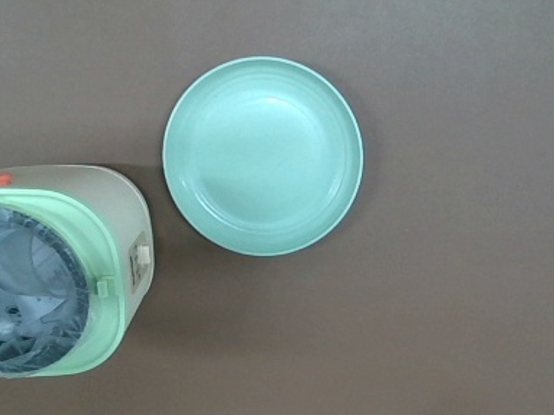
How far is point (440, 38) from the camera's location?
0.550m

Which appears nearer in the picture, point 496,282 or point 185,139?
point 185,139

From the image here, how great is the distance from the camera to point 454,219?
0.595 m

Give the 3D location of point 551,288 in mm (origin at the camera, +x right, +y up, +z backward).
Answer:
(311, -91, -611)

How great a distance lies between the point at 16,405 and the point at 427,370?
1.618 feet

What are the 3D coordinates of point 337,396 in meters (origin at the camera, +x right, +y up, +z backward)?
(0.073, -0.227, -0.652)

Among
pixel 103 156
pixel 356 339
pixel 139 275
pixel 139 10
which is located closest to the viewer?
pixel 139 275

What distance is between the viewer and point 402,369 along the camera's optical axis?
2.102 feet

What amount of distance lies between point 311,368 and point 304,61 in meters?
0.343

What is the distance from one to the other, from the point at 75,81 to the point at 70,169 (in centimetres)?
9.8

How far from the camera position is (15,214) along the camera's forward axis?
0.429m

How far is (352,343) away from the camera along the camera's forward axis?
633 millimetres

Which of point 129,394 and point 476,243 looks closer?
point 476,243

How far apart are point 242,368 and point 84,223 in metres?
0.293

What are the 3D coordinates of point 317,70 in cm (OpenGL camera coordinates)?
(4.1, 13.6, -56.1)

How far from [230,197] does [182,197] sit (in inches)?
1.94

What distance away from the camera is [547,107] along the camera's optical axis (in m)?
0.563

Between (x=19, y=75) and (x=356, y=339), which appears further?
(x=356, y=339)

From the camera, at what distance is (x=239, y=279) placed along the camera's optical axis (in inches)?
24.33

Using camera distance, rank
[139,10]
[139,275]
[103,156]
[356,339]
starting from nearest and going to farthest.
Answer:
[139,275]
[139,10]
[103,156]
[356,339]

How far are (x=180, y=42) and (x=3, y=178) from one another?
0.214m

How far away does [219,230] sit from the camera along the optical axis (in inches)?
23.16

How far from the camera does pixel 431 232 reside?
1.963 feet
